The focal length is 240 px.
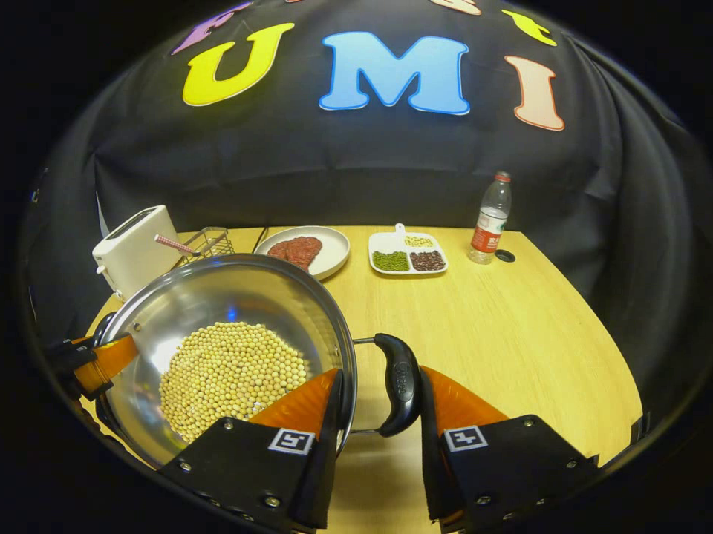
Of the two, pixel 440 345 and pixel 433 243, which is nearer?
pixel 440 345

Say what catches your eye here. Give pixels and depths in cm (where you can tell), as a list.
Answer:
- wooden table (513,333): 31.1 cm
- water bottle (488,222)

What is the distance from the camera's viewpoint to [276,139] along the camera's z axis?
482 millimetres

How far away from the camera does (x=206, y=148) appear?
1.596ft

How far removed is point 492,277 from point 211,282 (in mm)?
490

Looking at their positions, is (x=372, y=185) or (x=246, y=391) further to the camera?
(x=372, y=185)

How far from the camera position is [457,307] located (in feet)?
1.220

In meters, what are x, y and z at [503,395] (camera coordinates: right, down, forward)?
(0.189, 0.192, 0.224)

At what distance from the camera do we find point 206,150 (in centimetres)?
49.1

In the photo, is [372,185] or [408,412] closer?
[408,412]

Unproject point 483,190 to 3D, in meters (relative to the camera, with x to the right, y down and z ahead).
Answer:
(0.330, -0.230, 0.531)

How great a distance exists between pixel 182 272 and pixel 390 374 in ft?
0.834

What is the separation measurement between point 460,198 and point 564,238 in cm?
43.9

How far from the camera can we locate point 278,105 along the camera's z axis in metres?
0.421

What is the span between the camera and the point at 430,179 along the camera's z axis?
1.736ft

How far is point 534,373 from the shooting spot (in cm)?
24.0

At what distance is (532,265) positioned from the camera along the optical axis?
0.465 m

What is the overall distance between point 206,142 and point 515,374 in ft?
2.894
